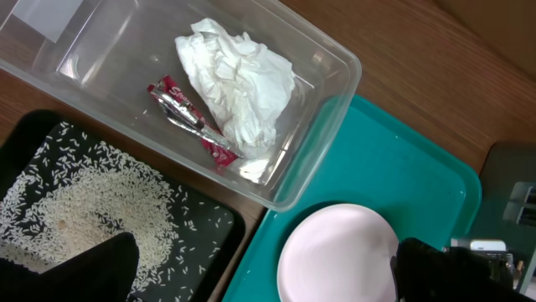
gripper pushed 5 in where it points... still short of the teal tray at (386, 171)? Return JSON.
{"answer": true}

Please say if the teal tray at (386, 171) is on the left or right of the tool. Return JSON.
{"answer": "right"}

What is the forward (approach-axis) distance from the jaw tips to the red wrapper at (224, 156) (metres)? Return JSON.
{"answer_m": 0.232}

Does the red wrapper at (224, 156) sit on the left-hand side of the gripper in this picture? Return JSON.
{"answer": true}

